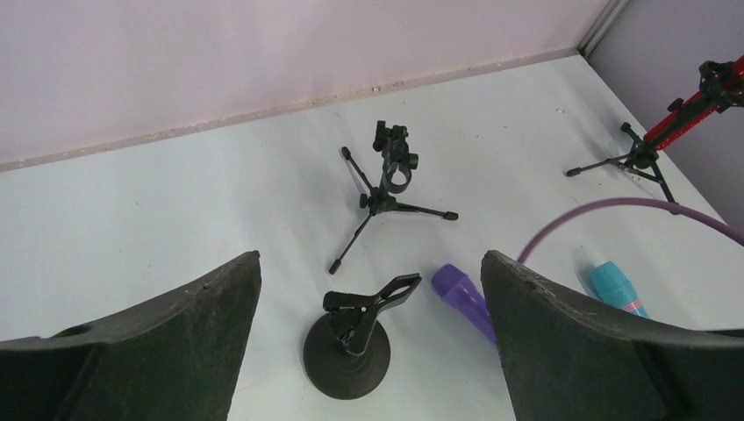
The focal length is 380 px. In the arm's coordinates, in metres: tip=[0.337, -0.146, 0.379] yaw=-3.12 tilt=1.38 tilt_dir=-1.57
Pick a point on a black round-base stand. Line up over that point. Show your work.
Black round-base stand: at (345, 374)
Where the gripper would land: (351, 334)
Error right in the picture ~ 0.004 m
Error up in the picture ~ -0.007 m
Picture right, in the arm's axes = (cos(yaw), sin(yaw)) = (cos(-3.12), sin(-3.12)) = (-1.000, -0.022)
Picture up, in the arm's axes = (-sin(yaw), cos(yaw)) = (0.022, -1.000)
Move = error right * picture right + error up * picture up = 0.004 * (-1.000, -0.022) + (-0.007) * (0.022, -1.000) = (-0.004, 0.007) m
New position = tip + move = (0.337, -0.146) + (-0.004, 0.007) = (0.333, -0.139) m
Length of the move = sqrt((-0.004)**2 + 0.007**2) = 0.008 m
Already lined up (within 0.02 m)? 0.008 < 0.02, so yes
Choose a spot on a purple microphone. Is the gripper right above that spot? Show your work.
Purple microphone: at (453, 285)
Where the gripper would land: (351, 334)
Error right in the picture ~ 0.138 m
Error up in the picture ~ 0.098 m
Picture right, in the arm's axes = (cos(yaw), sin(yaw)) = (cos(-3.12), sin(-3.12)) = (-1.000, -0.022)
Picture up, in the arm's axes = (-sin(yaw), cos(yaw)) = (0.022, -1.000)
Move = error right * picture right + error up * picture up = 0.138 * (-1.000, -0.022) + 0.098 * (0.022, -1.000) = (-0.136, -0.101) m
New position = tip + move = (0.337, -0.146) + (-0.136, -0.101) = (0.201, -0.247) m
Length of the move = sqrt((-0.136)**2 + (-0.101)**2) = 0.169 m
Lined up (within 0.02 m)? 0.169 >= 0.02, so no
